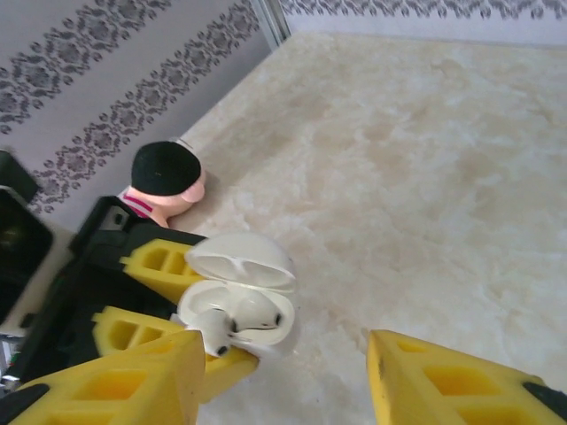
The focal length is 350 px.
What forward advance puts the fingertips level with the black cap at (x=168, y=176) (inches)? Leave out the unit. 14.5
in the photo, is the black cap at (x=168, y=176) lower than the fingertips no
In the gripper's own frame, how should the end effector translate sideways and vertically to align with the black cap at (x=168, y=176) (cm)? left by 15.1 / down by 8.0
